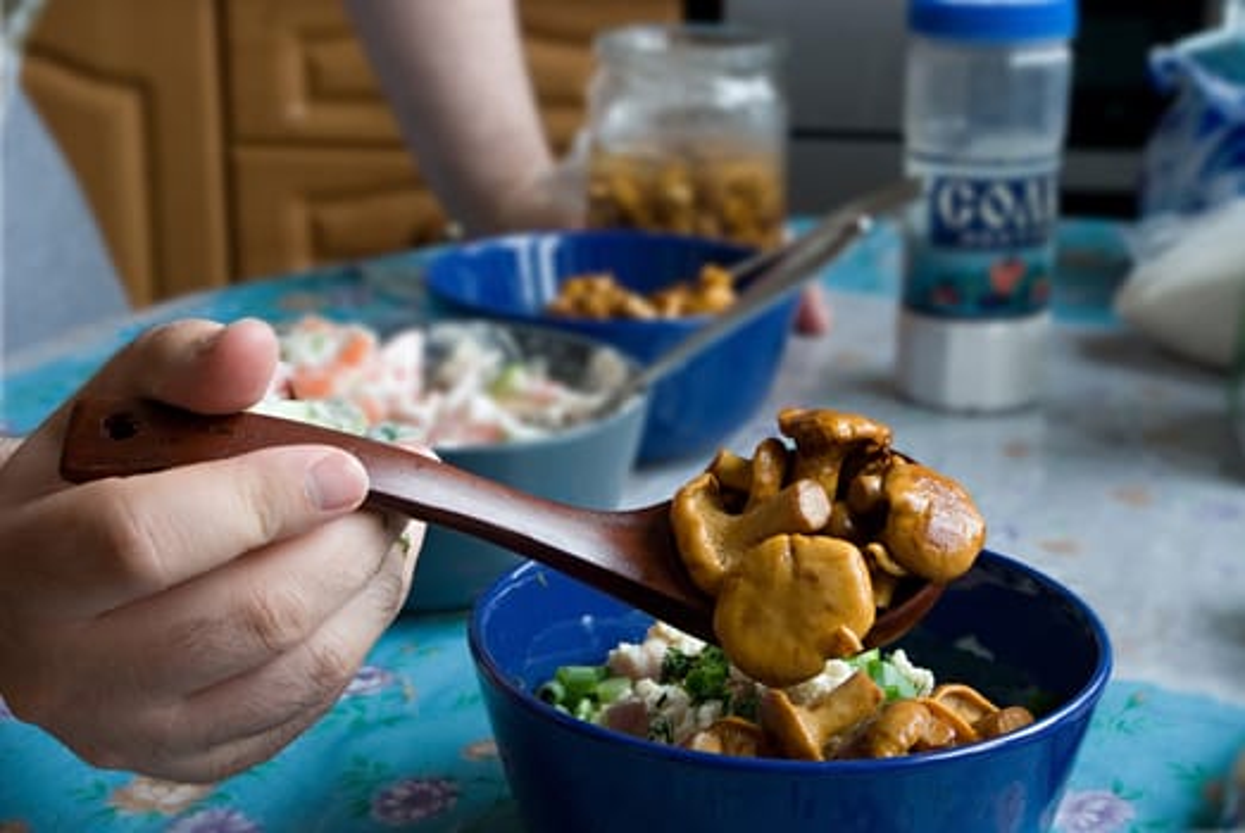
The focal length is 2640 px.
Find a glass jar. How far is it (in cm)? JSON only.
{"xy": [686, 132], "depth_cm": 124.3}
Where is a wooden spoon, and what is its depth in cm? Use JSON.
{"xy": [434, 498], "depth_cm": 70.0}
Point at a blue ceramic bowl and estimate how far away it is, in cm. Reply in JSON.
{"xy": [641, 270], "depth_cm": 116.1}
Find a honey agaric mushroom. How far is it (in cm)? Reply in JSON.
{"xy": [793, 608], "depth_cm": 69.8}
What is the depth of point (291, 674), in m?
0.706
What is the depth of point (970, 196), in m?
1.067
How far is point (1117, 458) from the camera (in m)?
1.035
